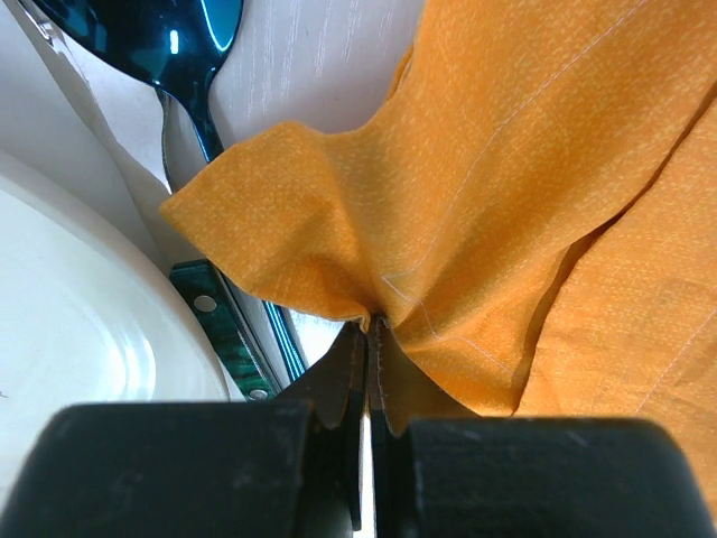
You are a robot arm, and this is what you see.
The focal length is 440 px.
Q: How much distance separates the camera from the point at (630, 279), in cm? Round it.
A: around 14 centimeters
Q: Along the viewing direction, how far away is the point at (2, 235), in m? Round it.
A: around 0.12 meters
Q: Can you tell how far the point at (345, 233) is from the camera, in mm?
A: around 121 millimeters
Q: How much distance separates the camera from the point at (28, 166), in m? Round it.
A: around 0.10 meters
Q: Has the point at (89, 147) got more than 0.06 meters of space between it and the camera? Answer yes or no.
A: yes
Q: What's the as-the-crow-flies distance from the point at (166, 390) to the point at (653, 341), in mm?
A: around 176 millimeters
